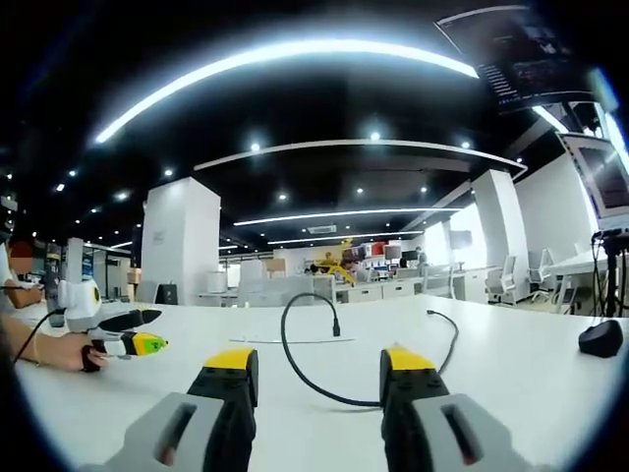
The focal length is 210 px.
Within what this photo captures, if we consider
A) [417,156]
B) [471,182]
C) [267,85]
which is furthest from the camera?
[471,182]

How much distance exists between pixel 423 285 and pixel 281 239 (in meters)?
3.941

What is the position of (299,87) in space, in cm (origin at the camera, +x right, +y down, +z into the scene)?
(-20.7, -186.6, 183.0)

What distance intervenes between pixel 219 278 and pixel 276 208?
119.16 inches

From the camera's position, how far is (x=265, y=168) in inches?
138.00

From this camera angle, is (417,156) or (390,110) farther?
(417,156)

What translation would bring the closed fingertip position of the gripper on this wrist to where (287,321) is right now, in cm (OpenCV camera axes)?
(-11.6, 19.1, 56.6)

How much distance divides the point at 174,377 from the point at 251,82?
256.7 cm

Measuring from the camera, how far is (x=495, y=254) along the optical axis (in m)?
2.977

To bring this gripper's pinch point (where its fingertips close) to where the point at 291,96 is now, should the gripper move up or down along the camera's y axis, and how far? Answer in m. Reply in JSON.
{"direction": "up", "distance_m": 1.885}

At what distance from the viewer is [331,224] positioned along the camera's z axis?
17.630 ft

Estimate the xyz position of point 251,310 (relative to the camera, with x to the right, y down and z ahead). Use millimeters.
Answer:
(-342, 309, 1009)

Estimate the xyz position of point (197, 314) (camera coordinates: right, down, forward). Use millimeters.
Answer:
(-570, 302, 837)

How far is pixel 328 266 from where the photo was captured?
2.702m

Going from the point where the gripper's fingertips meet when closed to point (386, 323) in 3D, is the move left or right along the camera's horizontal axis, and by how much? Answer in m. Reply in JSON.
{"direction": "right", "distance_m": 0.187}

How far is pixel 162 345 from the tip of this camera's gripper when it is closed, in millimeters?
233

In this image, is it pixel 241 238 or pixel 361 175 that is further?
pixel 241 238

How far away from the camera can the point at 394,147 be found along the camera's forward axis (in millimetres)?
2968

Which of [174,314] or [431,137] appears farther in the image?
[431,137]

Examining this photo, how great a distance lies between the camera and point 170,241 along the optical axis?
2525 mm

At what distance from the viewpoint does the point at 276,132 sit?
260.3 centimetres

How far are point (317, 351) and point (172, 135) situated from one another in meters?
3.356

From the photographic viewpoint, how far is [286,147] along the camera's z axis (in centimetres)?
261.6

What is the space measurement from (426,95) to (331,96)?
1.213 m

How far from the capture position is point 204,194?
10.142ft

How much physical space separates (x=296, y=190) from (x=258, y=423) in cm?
451.9

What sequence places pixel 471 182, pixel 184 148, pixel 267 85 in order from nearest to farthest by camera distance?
pixel 267 85 → pixel 184 148 → pixel 471 182
